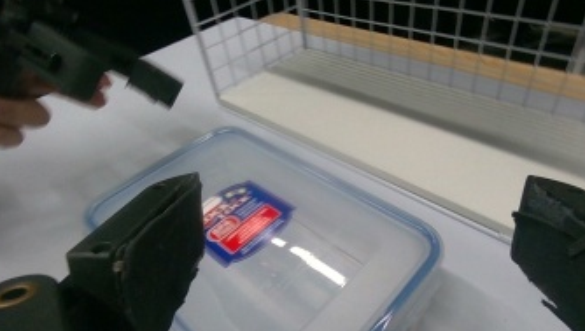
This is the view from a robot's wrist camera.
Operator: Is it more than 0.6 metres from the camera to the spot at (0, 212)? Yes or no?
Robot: no
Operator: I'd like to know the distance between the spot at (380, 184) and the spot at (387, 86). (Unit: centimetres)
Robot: approx. 14.8 centimetres
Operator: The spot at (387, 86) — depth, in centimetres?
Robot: approx. 41.9 centimetres
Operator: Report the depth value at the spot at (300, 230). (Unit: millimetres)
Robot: approx. 202 millimetres
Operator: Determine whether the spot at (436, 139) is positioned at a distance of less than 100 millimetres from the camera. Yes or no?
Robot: no
